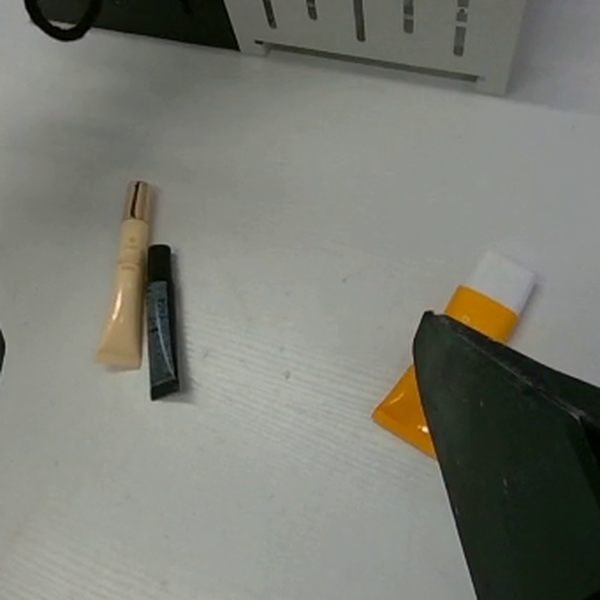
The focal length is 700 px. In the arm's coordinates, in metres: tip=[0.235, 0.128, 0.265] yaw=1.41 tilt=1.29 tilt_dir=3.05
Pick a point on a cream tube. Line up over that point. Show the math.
Cream tube: pixel (122, 345)
Spot straight below the gripper: (333, 459)
Gap right in the image ~ -0.125 m
Gap up in the image ~ 0.071 m
Image right, in the arm's axes = (cos(yaw), sin(yaw)) = (cos(1.41), sin(1.41)) = (0.160, 0.987)
Image up, in the arm's axes = (-sin(yaw), cos(yaw)) = (-0.987, 0.160)
Move = gap right * image right + gap up * image up = -0.125 * (0.160, 0.987) + 0.071 * (-0.987, 0.160) = (-0.090, -0.112) m
Goal = tip + move = (0.235, 0.128) + (-0.090, -0.112) = (0.145, 0.016) m
Length of the move = sqrt((-0.090)**2 + (-0.112)**2) = 0.144 m
Already lined up (within 0.02 m)? 0.144 >= 0.02, so no
